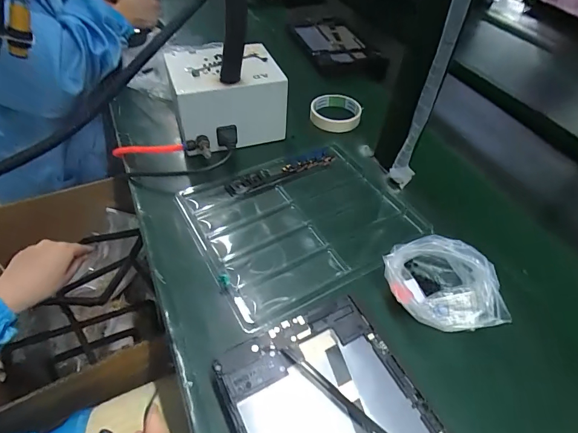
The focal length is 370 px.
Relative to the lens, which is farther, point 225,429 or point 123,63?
point 123,63

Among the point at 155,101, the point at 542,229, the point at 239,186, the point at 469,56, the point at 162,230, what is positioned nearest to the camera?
the point at 162,230

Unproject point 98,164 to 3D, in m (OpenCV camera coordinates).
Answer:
(-0.431, -0.119, 0.830)

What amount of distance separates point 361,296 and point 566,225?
0.763 metres

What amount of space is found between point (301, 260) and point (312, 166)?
176 mm

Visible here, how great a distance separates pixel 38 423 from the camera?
523 mm

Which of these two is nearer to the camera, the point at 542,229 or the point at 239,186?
the point at 239,186

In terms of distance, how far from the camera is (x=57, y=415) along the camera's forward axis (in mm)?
529

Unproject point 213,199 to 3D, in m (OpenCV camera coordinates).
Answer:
(-0.104, -0.024, 0.503)

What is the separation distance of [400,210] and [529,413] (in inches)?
14.46

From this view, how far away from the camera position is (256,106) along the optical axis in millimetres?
531

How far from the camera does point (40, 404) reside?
1.708ft

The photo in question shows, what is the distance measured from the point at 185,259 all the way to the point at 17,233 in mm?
535

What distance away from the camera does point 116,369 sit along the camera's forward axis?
54.4cm

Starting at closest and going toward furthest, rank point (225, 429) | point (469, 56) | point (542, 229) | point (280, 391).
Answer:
1. point (225, 429)
2. point (280, 391)
3. point (542, 229)
4. point (469, 56)

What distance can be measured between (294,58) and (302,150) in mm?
371

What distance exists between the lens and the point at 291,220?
471 mm

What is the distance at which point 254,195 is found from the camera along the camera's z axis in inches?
19.94

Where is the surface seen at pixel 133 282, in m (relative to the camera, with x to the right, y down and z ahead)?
(-0.353, 0.149, 0.829)

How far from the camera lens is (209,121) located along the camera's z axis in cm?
52.5

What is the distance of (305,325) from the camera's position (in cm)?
35.4

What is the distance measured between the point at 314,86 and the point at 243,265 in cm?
61.4

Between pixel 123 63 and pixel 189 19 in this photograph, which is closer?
pixel 123 63
